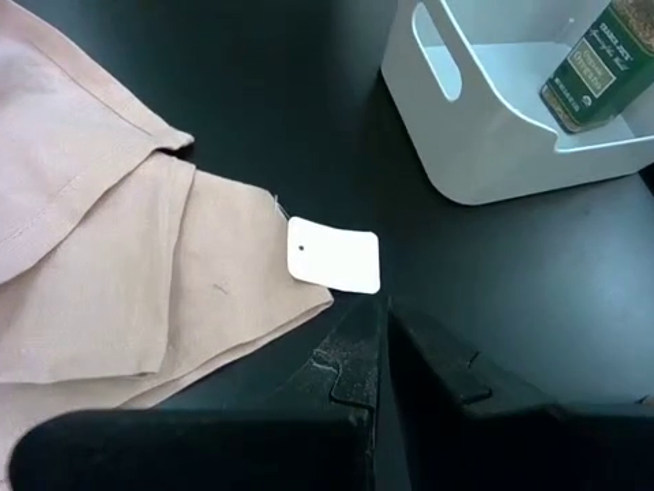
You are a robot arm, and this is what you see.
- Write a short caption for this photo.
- Gripper near a tagged cloth
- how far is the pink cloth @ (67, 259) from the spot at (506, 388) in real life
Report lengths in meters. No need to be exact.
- Roughly 0.18 metres in a straight line.
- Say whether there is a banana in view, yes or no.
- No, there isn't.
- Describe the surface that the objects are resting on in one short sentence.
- The objects are resting on a smooth, dark surface.
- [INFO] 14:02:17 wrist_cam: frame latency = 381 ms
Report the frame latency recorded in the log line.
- 381 ms
